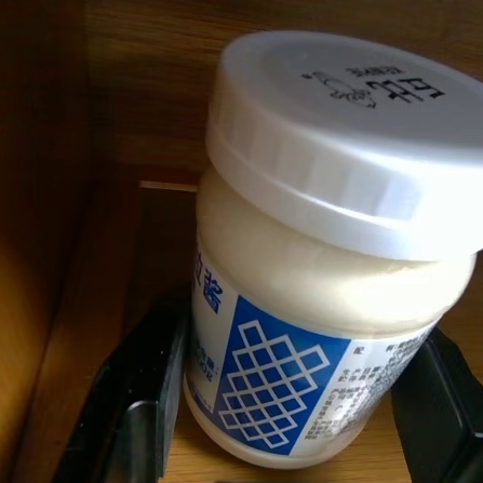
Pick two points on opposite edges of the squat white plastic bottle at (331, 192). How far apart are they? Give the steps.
Real size ≈ 9.1 cm
Opposite edges: (195, 416), (415, 55)
Apparent size = √((415 − 195)² + (416 − 55)²) = 423 px
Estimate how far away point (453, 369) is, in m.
0.078
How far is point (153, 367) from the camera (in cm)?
7.4
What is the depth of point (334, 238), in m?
0.057
